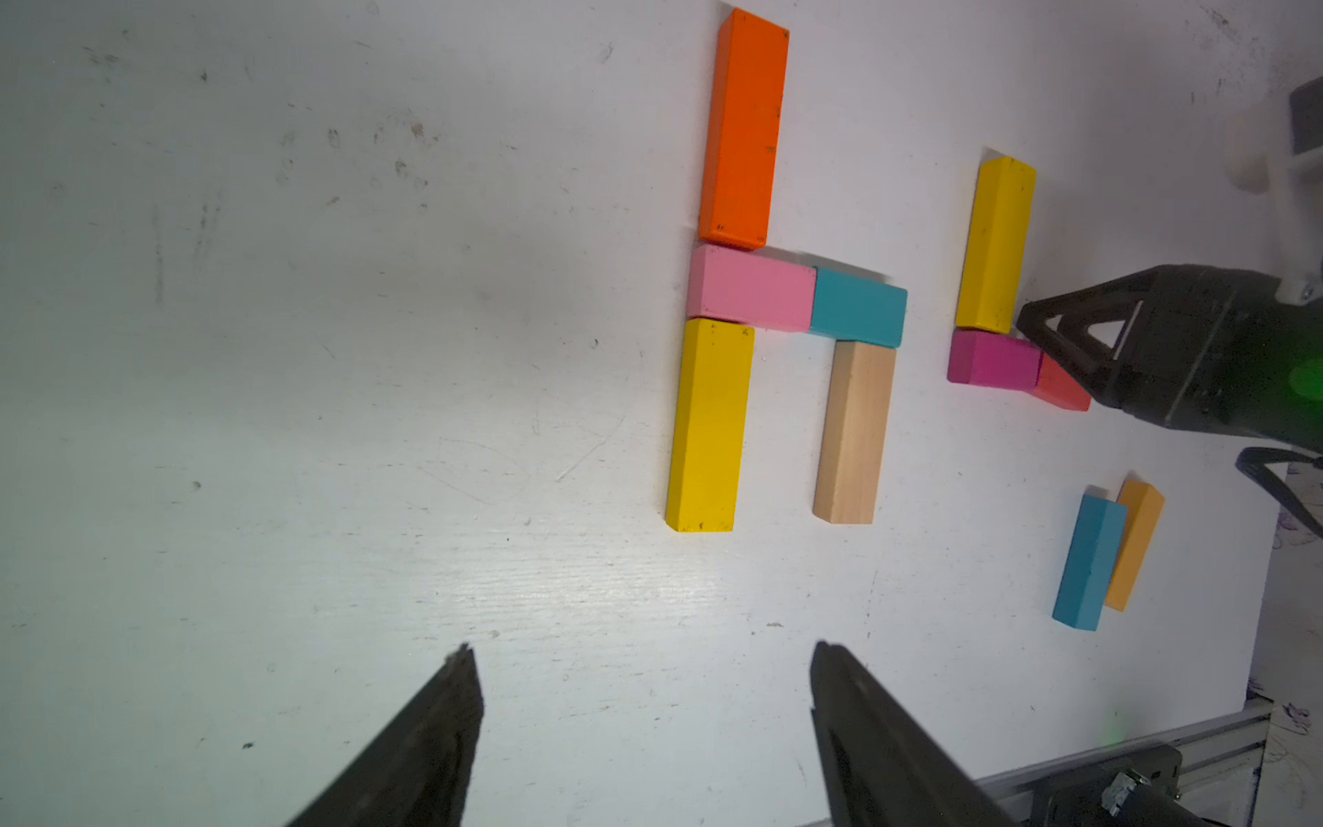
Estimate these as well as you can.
1. real length of the yellow bar at (x=705, y=455) in m?
Roughly 0.088m.
2. I need the width of the yellow bar at (x=705, y=455). I need it in m.
Roughly 0.031m.
3. What's the length of the vector from the yellow bar at (x=705, y=455) to the orange block at (x=741, y=122) in m?
Roughly 0.135m.
